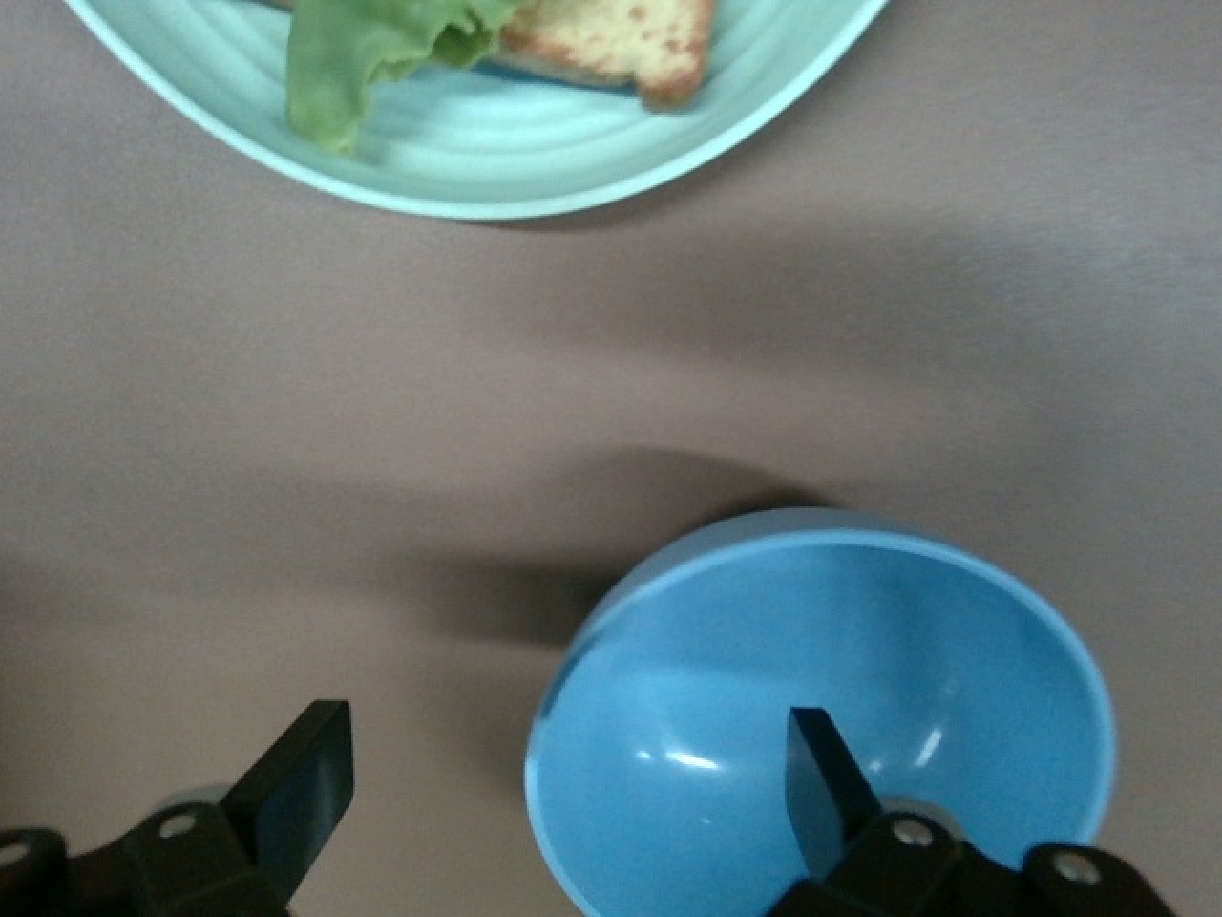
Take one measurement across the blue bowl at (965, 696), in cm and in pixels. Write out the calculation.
Physical size ≈ 12.6 cm
Edge pixels: (528, 756), (1088, 652)
Size in the image = √((1088 − 528)² + (756 − 652)²) = 570 px
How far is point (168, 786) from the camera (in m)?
0.248
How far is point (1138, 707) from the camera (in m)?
0.227
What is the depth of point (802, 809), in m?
0.136
